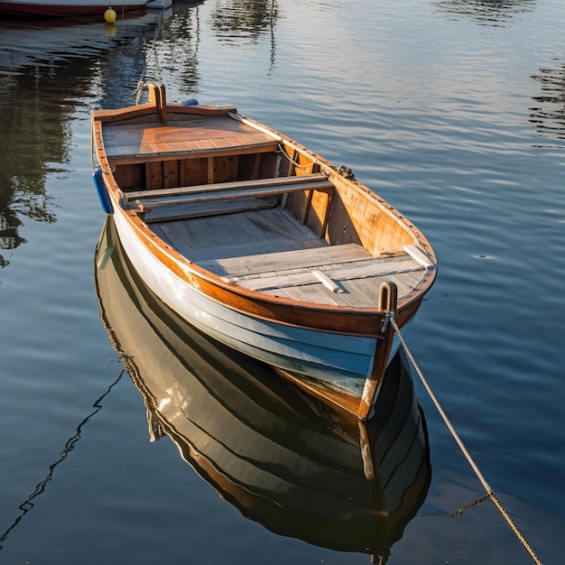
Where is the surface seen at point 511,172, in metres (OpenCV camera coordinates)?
(5.20, -2.49, 16.22)

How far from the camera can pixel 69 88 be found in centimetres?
2189

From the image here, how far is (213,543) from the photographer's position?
6.39 meters

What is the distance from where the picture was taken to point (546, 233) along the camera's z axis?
13.1 meters

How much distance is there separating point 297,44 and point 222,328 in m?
25.5

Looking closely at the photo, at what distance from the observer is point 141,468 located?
7.28 meters

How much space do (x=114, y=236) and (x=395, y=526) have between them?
24.9ft

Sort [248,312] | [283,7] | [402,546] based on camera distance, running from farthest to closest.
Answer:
1. [283,7]
2. [248,312]
3. [402,546]

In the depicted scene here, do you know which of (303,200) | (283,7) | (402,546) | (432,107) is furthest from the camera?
(283,7)

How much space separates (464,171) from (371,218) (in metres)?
7.26

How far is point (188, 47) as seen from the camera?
2978 cm

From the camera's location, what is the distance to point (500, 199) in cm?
1456

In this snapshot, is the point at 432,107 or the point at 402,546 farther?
the point at 432,107

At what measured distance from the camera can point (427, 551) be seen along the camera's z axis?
6.43 metres

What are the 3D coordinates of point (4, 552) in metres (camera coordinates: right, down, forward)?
(-2.41, 2.34, 6.18)

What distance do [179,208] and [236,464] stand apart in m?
5.23

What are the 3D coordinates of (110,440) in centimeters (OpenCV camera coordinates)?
(-185, 170, 768)

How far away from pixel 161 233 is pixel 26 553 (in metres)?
5.73

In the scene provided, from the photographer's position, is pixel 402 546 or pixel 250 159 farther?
pixel 250 159

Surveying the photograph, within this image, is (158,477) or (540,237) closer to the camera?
(158,477)

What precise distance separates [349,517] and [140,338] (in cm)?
414

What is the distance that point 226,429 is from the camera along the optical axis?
812 centimetres

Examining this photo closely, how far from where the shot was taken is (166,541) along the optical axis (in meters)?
6.37
